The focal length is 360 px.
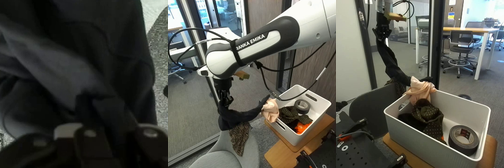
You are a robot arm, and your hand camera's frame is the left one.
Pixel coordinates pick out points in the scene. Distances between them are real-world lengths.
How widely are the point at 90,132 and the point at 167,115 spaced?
1.473 meters

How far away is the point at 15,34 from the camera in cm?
16.0

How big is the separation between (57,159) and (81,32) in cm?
7.1

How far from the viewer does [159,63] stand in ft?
4.659

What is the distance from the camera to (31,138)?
0.120 metres

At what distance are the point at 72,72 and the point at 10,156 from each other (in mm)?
58

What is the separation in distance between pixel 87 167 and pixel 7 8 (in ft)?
0.309

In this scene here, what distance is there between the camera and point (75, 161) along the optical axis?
0.118 metres

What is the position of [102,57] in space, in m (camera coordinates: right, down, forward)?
(0.008, -0.013, 0.170)

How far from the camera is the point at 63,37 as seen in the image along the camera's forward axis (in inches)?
6.73

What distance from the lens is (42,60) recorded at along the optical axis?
0.161 metres

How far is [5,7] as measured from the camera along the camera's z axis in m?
0.165

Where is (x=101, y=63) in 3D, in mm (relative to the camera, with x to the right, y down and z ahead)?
(8, -10, 169)

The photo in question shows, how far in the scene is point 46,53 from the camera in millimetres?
160

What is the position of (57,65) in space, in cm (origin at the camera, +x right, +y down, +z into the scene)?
(-1.2, -0.8, 15.9)

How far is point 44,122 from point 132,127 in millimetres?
45

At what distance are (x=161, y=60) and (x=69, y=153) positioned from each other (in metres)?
1.328

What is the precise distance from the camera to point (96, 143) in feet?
0.407
